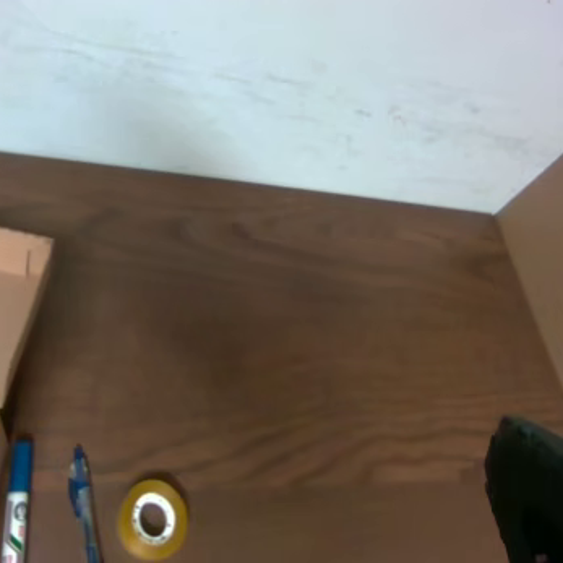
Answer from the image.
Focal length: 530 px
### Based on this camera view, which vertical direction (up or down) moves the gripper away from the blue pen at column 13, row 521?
Up

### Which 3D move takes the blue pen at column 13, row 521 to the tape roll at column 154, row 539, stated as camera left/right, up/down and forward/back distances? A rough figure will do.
10 centimetres to the right, 2 centimetres down, 2 centimetres forward

